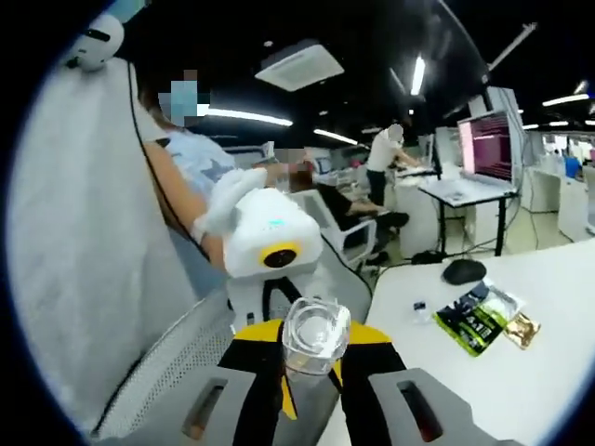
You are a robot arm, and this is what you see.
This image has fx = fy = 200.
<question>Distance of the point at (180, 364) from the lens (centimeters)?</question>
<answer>12 cm</answer>
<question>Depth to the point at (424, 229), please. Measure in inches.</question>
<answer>59 in</answer>
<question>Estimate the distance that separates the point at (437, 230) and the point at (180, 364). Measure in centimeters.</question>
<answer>181 cm</answer>
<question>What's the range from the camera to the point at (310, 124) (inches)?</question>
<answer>159 in</answer>
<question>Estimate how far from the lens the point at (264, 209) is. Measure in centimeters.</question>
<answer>12 cm</answer>
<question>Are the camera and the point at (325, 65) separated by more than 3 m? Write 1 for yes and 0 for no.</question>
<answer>0</answer>
